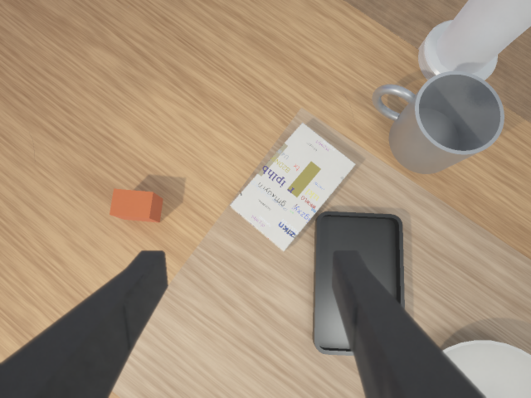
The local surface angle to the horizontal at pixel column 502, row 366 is 37 degrees.
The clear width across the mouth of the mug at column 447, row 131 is 81 millimeters.
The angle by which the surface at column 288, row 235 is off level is 0 degrees.
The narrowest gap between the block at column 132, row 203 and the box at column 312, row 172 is 81 millimeters.
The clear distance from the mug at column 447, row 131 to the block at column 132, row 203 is 264 millimeters.
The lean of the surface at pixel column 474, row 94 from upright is 1 degree.
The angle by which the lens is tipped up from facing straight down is 11 degrees.
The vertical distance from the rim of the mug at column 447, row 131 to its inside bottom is 75 millimeters.
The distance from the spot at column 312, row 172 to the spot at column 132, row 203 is 200 millimeters.
